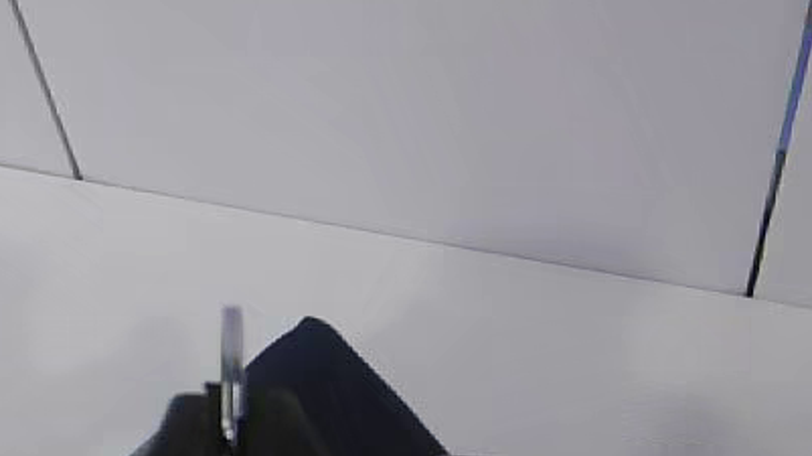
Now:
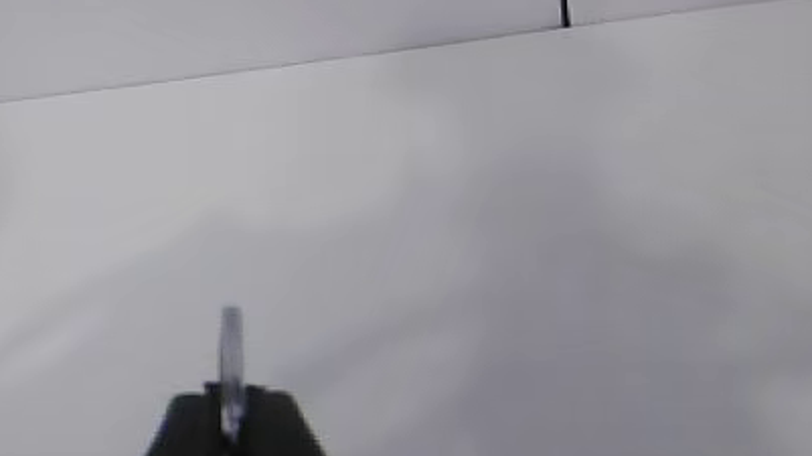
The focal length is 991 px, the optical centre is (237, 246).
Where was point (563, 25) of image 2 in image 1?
[745, 294]
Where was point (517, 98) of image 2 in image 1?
[689, 346]
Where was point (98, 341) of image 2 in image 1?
hidden
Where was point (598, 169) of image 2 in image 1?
[754, 434]
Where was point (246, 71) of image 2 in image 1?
[437, 243]
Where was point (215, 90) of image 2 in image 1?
[406, 251]
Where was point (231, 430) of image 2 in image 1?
on the gripper
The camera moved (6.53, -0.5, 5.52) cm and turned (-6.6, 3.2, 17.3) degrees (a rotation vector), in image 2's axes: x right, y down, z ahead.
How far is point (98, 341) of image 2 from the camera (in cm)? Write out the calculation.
Match in image 1: hidden, so can't triangulate
Estimated depth ≈ 45.8 cm
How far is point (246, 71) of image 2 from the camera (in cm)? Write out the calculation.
Match in image 1: (437, 243)
Lens distortion: small
With the camera's turn undone = (437, 243) rotated by (6.6, -3.2, -17.3) degrees = (355, 79)
Disparity in x = 355 − 246 = 109 px
Pixels from centre = 355 − 237 = 118 px
Depth = (focal length × move right − pixels from centre × move ahead) ÷ disparity = (991 × 6.53 − 118 × 5.52) ÷ 109 = (6471.23 − 651.36) ÷ 109 = 5819.87 ÷ 109 = 53.4 cm
